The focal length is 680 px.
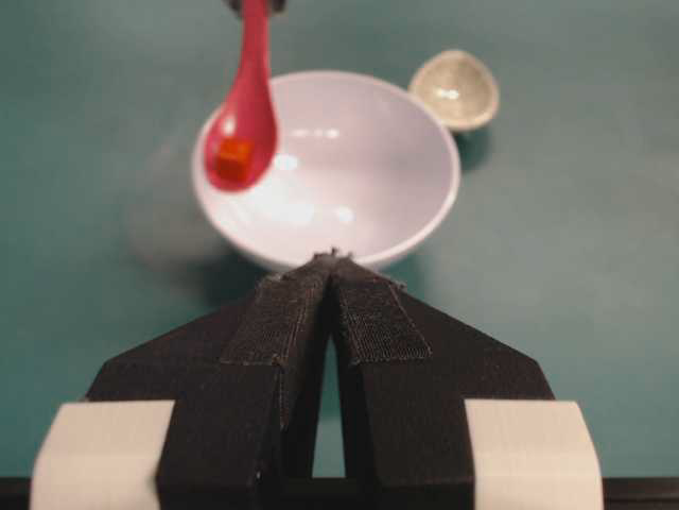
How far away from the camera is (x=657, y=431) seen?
1.092 ft

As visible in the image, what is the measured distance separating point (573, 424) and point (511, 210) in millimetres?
372

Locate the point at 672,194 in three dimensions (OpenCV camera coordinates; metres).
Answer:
(0.220, -0.036, 0.429)

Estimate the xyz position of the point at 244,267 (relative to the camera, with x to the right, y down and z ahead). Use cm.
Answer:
(-4.8, 1.0, 39.1)

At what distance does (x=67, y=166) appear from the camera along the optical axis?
17.10 inches

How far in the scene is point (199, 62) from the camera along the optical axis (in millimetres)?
499

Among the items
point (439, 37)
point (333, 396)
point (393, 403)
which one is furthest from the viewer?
point (439, 37)

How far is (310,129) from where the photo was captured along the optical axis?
1.392ft

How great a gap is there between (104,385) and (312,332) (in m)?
0.04

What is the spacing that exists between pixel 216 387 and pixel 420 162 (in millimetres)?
347

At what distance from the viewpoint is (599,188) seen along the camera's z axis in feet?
1.41

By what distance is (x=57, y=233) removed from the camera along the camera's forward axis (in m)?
0.40

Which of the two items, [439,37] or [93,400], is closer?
[93,400]

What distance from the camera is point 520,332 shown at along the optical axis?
1.196 feet

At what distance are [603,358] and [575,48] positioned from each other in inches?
10.73

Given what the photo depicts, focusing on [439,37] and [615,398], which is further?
[439,37]

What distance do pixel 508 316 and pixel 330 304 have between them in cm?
28.1

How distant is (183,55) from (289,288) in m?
0.44

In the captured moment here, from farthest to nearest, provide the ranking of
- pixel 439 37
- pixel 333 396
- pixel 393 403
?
pixel 439 37, pixel 333 396, pixel 393 403

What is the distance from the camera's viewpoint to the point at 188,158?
0.44 meters

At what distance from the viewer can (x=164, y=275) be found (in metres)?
0.39

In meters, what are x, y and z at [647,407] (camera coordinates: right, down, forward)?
(0.162, 0.079, 0.340)
